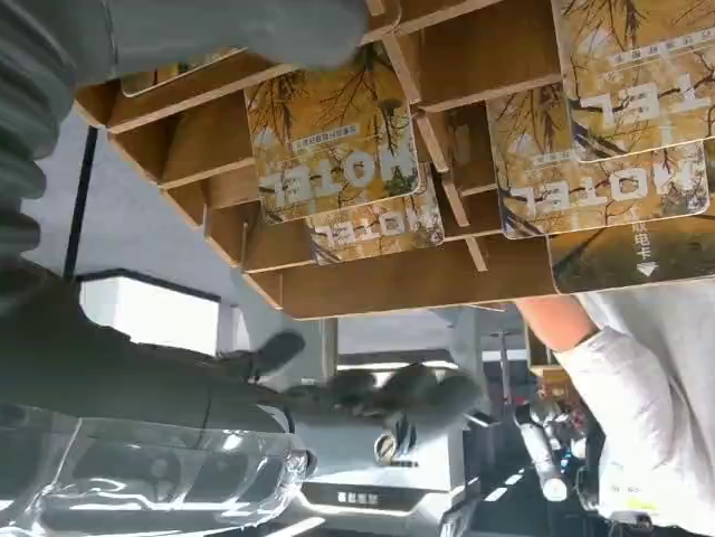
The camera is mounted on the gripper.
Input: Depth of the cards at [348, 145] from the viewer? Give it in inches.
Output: From the viewpoint of this photo, the cards at [348, 145] are 5.6 inches away.
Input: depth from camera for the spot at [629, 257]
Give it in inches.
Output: From where the picture was taken, the spot at [629, 257] is about 5.8 inches away.
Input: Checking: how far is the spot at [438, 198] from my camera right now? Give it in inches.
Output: The camera's distance to the spot at [438, 198] comes out to 6.9 inches.
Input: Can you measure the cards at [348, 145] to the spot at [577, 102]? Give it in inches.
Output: From the cards at [348, 145] to the spot at [577, 102] it is 2.4 inches.
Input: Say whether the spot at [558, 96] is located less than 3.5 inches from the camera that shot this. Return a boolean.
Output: false
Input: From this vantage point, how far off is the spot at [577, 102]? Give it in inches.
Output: The distance from the camera to the spot at [577, 102] is 4.7 inches.
